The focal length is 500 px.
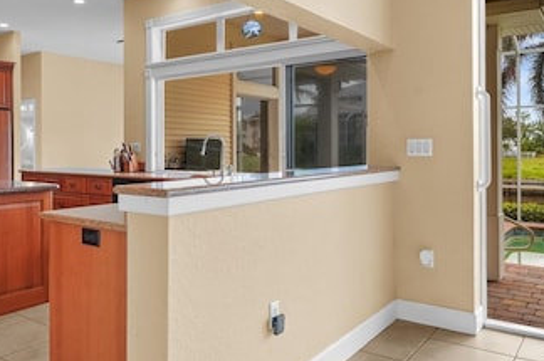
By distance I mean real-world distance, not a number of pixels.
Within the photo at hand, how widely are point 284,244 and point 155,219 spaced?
0.81 meters

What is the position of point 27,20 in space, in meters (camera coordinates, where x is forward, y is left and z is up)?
(7.02, 3.75, 2.45)

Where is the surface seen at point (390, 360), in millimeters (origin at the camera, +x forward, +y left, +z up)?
(2956, -636, -990)

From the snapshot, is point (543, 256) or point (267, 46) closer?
point (267, 46)

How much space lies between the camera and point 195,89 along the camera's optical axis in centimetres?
639

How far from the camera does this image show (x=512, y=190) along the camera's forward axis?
9302 mm

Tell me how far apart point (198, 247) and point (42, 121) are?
8.67 meters

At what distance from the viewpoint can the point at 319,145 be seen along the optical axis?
5084 millimetres

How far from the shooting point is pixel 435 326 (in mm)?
3534

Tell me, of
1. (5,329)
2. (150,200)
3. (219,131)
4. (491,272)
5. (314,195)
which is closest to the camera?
(150,200)

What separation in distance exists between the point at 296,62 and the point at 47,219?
3.25 m

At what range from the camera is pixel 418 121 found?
3.49 m

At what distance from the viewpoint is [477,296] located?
347 cm

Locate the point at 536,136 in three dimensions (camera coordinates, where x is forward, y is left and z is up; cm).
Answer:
(889, -432, 76)

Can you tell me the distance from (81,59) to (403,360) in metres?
9.24

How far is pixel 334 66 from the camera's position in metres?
4.94

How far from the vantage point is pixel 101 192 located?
5389 mm

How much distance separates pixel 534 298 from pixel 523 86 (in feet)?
17.5

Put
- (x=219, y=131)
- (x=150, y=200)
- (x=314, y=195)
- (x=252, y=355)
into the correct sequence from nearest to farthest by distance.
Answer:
(x=150, y=200) < (x=252, y=355) < (x=314, y=195) < (x=219, y=131)

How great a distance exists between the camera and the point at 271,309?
7.41 ft

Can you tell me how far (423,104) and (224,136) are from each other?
3.56 meters

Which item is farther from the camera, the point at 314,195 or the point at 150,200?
the point at 314,195

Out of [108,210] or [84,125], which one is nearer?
[108,210]
